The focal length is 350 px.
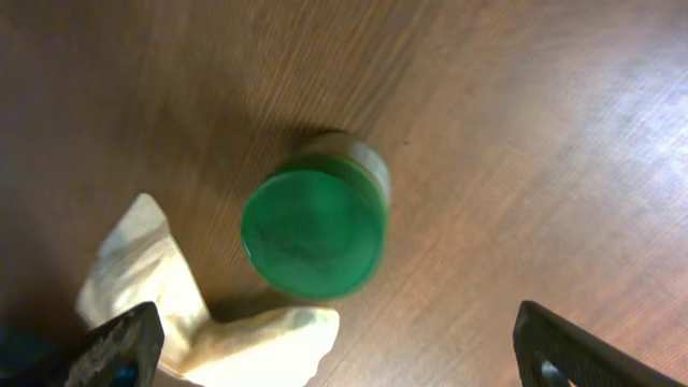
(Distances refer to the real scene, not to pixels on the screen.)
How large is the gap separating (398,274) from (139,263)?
0.187 metres

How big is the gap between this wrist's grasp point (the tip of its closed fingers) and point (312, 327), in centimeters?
16.0

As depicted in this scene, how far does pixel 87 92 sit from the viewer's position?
0.242m

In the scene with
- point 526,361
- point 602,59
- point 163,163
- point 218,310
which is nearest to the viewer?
point 526,361

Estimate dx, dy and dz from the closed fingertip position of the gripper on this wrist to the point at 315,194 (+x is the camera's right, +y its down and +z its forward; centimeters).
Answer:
(-1.1, -3.4, 5.4)

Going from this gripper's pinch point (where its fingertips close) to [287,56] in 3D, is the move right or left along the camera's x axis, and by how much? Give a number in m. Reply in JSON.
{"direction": "left", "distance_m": 0.032}

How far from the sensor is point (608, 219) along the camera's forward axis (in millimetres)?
213

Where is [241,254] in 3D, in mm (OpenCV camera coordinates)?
(-76, 47, 268)

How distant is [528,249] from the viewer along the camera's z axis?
22.9 centimetres

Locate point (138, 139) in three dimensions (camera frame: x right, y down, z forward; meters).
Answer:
(-0.145, -0.038, 0.248)

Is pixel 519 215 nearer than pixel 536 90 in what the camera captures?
No

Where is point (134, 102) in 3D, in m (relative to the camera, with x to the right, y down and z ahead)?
(-0.142, -0.062, 0.239)

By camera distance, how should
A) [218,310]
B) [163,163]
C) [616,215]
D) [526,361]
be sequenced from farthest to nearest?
[218,310], [163,163], [616,215], [526,361]

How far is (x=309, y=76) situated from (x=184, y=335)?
0.201 m

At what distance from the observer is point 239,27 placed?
21.0 cm

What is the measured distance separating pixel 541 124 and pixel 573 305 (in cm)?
13.1

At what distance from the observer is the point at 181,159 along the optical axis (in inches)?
9.76

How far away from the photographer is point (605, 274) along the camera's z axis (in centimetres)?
22.6

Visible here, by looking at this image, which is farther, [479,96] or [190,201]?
[190,201]

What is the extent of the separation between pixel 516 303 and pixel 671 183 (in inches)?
4.57

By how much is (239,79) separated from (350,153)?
0.095m

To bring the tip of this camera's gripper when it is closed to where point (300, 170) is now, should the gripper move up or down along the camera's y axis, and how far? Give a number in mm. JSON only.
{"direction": "up", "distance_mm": 44}

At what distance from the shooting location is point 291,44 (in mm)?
208

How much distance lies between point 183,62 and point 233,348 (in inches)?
7.55

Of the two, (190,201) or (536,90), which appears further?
(190,201)

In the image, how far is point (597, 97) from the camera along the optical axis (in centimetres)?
19.1

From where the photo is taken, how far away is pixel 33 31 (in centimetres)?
23.3
